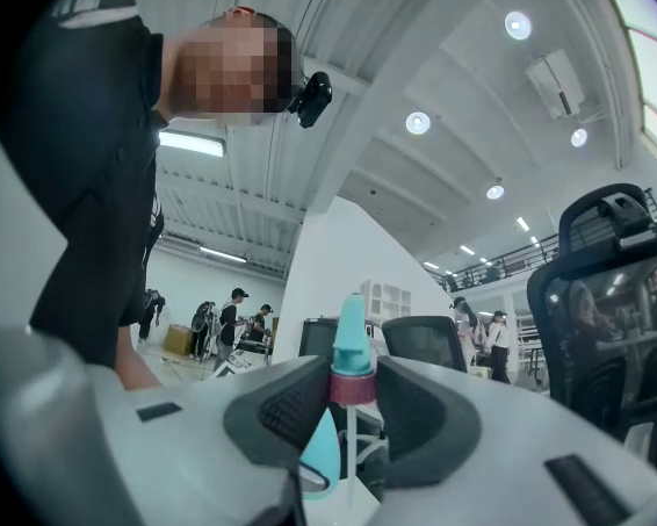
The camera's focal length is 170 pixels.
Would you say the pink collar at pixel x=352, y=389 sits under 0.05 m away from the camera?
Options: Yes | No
No
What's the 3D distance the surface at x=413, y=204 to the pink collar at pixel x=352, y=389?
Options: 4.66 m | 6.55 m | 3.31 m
6.55 m
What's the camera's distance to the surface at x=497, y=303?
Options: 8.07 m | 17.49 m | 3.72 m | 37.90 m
3.72 m
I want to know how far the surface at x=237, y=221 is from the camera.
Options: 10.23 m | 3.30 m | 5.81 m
3.30 m
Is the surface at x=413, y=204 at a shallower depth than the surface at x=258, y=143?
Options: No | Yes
No
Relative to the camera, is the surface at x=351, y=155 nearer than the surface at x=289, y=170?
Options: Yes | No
Yes
